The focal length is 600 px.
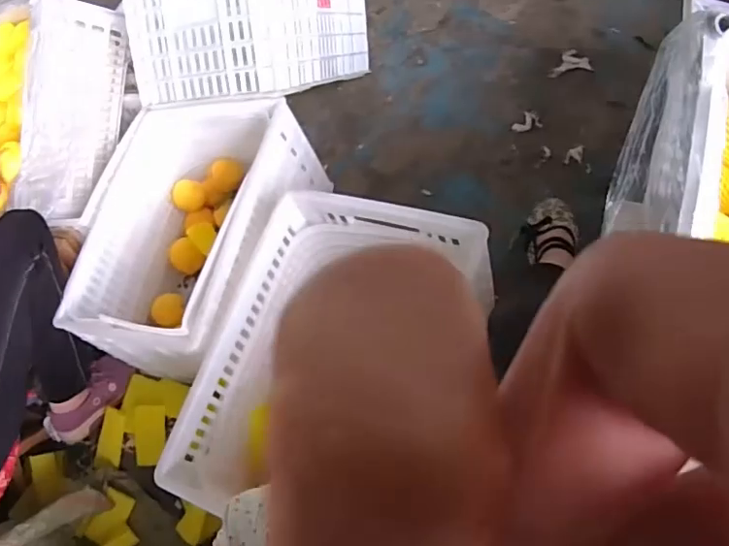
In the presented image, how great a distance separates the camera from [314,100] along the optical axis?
1227 mm

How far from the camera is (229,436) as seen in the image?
0.790 meters

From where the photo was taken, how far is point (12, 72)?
3.092 feet

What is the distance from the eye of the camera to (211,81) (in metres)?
0.940

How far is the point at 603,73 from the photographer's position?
1122mm

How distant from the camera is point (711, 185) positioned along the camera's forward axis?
476 mm
